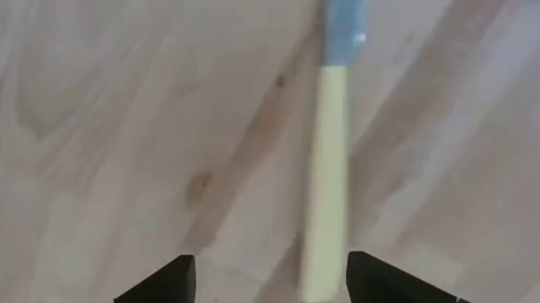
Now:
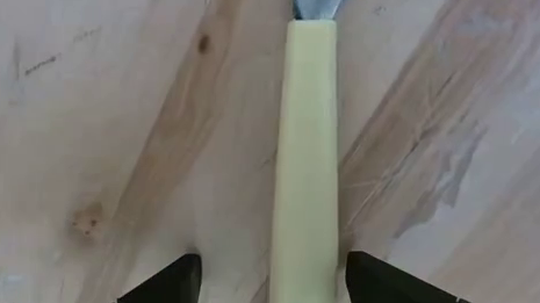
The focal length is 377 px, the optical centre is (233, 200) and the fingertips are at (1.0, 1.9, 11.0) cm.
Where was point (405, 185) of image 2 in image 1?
[388, 167]
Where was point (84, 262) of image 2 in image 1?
[194, 212]
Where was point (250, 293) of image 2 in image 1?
[291, 238]
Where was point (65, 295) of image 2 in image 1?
[178, 232]
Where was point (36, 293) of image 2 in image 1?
[160, 230]
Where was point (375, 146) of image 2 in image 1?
[371, 143]
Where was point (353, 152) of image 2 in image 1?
[357, 146]
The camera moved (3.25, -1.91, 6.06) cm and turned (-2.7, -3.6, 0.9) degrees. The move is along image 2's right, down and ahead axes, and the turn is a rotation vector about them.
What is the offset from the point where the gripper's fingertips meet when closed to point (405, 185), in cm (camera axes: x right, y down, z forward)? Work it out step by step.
In image 1: (388, 167)
Lens distortion: small
Corrected for the turn = (388, 167) rotated by (2.7, 3.6, -0.9) degrees = (417, 145)
Parallax in y = 145 - 185 = -40 px
Pixels from centre = 145 - 200 = -55 px
Depth = (focal length * move down - pixels from centre * move ahead) / parallax = (377 * (-1.91) - (-55) * 6.06) / (-40) = (-720.07 - (-333.3)) / (-40) = -386.77 / (-40) = 9.7 cm
Right of the camera = (x - centre x) * depth / focal length = (405 - 233) * 9.7 / 377 = 4.4 cm
Down from the camera = (y - centre y) * depth / focal length = (185 - 200) * 9.7 / 377 = -0.4 cm
Offset = (right, down, depth) - fingertips = (4.4, -0.4, 9.7) - (1.0, 1.9, 11.0) = (3.4, -2.3, -1.3) cm
Would closing now pinch that exact spot? no
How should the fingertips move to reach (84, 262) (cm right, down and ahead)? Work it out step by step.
In image 1: (194, 212)
Lens distortion: small
Corrected for the turn = (194, 212) rotated by (2.7, 3.6, -0.9) degrees = (218, 195)
Parallax in x = 218 - 84 = 134 px
Pixels from centre = 218 - 233 = -15 px
Depth = (focal length * move right - pixels from centre * move ahead) / parallax = (377 * 3.25 - (-15) * 6.06) / 134 = (1225.25 - (-90.9)) / 134 = 1316.15 / 134 = 9.8 cm
Right of the camera = (x - centre x) * depth / focal length = (84 - 233) * 9.8 / 377 = -3.9 cm
Down from the camera = (y - centre y) * depth / focal length = (262 - 200) * 9.8 / 377 = 1.6 cm
Offset = (right, down, depth) - fingertips = (-3.9, 1.6, 9.8) - (1.0, 1.9, 11.0) = (-4.9, -0.3, -1.2) cm
Would closing now pinch that exact spot? maybe
